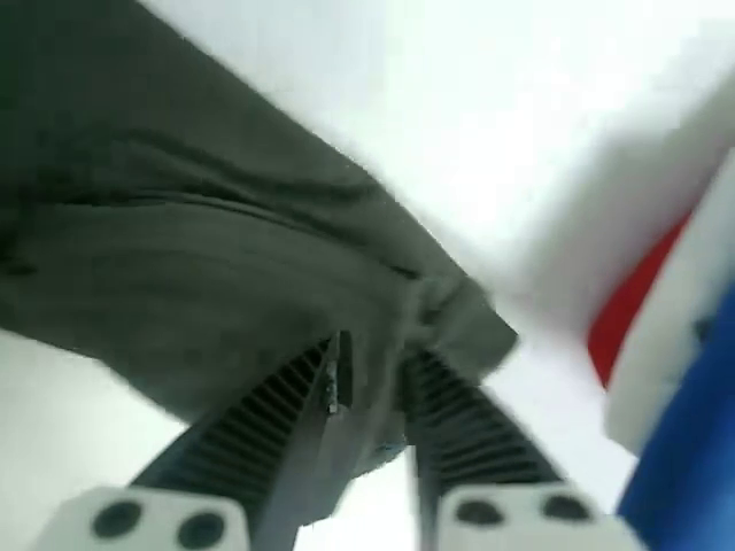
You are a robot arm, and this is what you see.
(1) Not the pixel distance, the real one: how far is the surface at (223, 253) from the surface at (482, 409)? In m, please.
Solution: Around 0.103 metres
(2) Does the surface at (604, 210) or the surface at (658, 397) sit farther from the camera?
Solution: The surface at (604, 210)
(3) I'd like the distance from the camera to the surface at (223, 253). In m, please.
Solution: Around 0.168 metres
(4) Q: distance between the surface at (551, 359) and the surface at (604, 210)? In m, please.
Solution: Around 0.058 metres
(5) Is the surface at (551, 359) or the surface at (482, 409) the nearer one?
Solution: The surface at (482, 409)
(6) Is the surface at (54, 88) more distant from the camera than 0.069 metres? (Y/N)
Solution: Y
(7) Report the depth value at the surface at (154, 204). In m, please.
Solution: Around 0.164 metres
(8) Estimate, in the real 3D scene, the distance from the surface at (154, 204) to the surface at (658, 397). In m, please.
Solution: Around 0.159 metres
